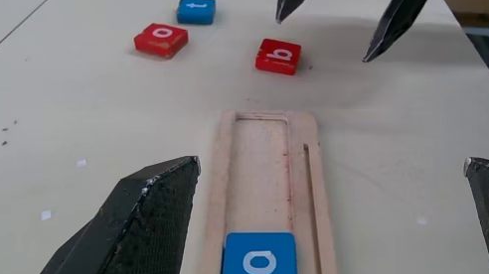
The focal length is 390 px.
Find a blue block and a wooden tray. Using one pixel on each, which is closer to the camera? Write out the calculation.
Blue block: pixel (260, 259), depth ≈ 17.0 cm
Wooden tray: pixel (267, 176), depth ≈ 21.2 cm
Comparison: 17.0 < 21.2
Answer: blue block
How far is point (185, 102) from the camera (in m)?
0.253
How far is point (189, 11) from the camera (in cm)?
33.2
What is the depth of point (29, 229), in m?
0.175
